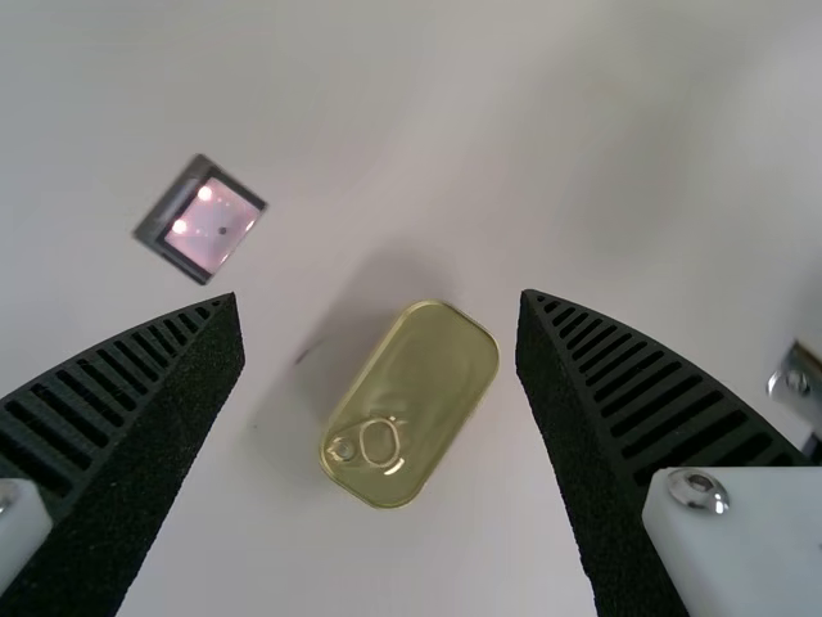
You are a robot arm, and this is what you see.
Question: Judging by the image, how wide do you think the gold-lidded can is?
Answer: 6.0 centimetres wide.

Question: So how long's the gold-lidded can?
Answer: Maybe 10.6 centimetres.

